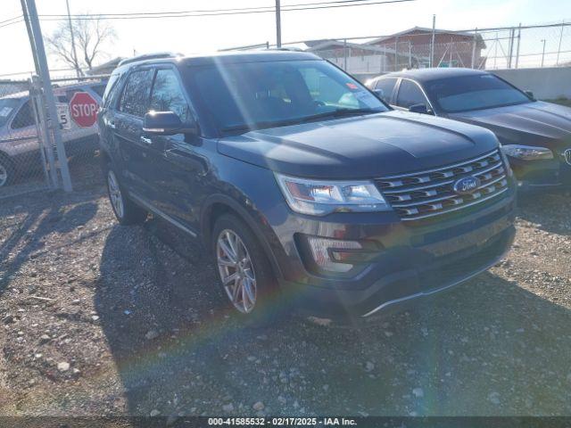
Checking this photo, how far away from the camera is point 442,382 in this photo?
2848 millimetres

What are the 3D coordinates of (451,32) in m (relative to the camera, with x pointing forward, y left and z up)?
(15.14, -5.25, 5.76)

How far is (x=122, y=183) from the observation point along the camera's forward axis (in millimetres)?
5590

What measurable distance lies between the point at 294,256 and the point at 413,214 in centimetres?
71

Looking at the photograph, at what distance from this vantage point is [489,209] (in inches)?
119

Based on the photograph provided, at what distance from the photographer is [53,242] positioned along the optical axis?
5910mm

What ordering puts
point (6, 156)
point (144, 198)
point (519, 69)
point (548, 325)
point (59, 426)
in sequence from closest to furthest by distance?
point (59, 426)
point (548, 325)
point (144, 198)
point (6, 156)
point (519, 69)

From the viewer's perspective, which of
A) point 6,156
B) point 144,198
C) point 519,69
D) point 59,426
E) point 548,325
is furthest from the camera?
point 519,69

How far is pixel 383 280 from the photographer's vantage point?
103 inches

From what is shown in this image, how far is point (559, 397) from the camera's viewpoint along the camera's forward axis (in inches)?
104

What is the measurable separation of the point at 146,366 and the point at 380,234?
184 cm

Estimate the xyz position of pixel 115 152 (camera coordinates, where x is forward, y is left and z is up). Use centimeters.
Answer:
(547, 195, 70)

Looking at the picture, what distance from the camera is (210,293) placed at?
13.6 ft

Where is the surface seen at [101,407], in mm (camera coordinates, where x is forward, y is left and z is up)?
(2889, 1115, -1169)

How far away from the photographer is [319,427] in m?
2.58

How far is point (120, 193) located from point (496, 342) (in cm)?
446

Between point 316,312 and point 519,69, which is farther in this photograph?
point 519,69

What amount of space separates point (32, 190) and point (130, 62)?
174 inches

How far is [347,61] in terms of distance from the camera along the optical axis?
2102cm

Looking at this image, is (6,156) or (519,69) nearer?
(6,156)

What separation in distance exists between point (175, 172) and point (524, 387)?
2.89 metres

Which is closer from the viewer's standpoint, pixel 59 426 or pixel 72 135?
pixel 59 426

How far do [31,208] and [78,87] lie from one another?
13.1ft
